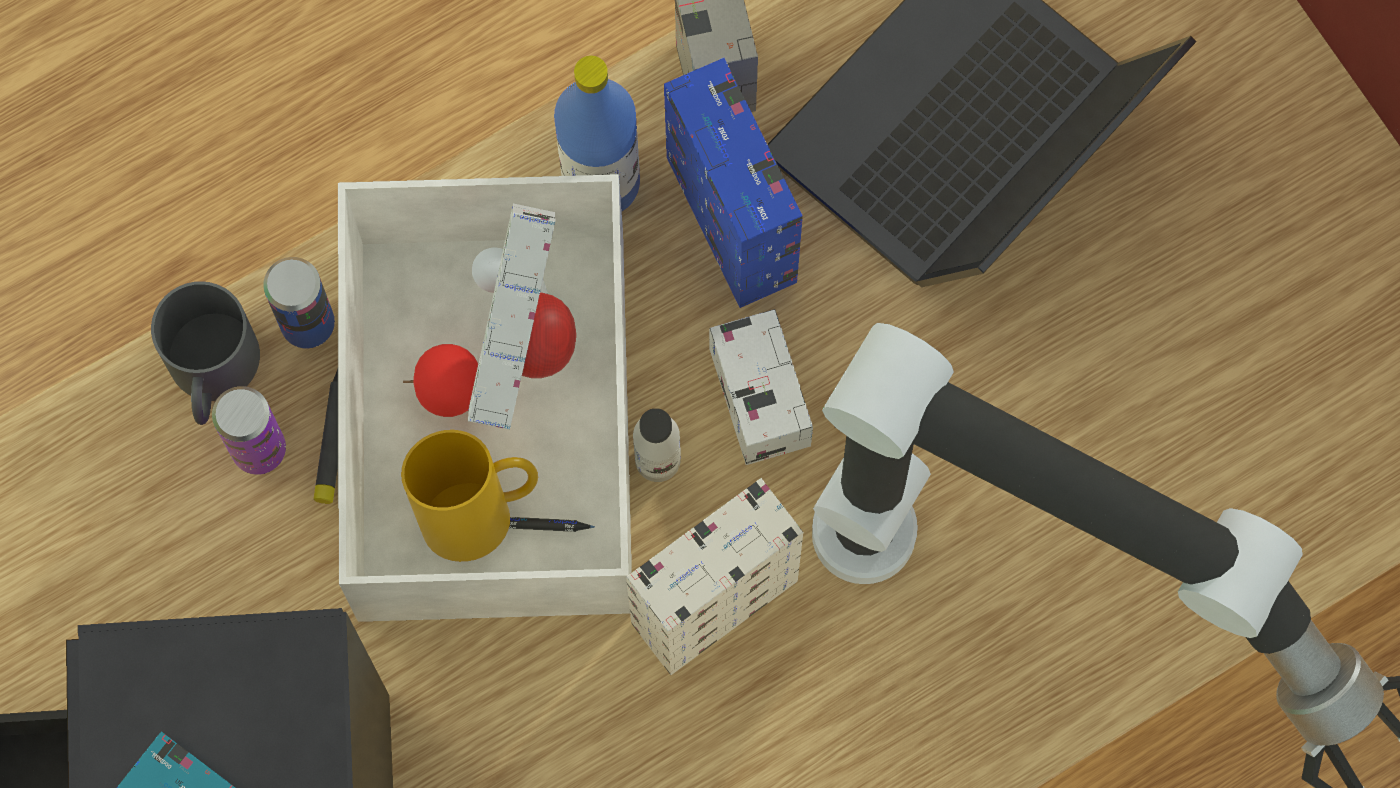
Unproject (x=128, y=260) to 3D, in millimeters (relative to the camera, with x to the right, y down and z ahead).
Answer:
(-666, -155, 3924)

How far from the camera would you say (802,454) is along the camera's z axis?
323.0 cm

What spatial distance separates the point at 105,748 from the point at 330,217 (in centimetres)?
127.6

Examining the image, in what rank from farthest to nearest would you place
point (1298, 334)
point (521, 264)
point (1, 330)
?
point (1, 330), point (1298, 334), point (521, 264)

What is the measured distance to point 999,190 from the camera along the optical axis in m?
3.287

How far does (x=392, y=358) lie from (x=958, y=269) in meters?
0.555

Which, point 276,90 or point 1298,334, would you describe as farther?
point 276,90

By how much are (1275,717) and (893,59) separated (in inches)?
37.22

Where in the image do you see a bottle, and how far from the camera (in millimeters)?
(598,128), 3087 millimeters

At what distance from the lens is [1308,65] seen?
131.21 inches

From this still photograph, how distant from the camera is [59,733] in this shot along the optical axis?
315.1 centimetres

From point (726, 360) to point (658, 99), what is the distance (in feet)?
1.002

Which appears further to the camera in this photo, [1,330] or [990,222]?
[1,330]

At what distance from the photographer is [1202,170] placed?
3304 millimetres

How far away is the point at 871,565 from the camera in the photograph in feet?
10.383

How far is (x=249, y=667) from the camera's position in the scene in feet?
9.123

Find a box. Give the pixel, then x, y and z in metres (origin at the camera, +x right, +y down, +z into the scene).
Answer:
[718,40], at (0.017, -0.334, 3.181)

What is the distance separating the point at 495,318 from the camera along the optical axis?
120.11 inches

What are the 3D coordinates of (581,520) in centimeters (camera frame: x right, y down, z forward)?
(-11.3, 12.0, 321.0)
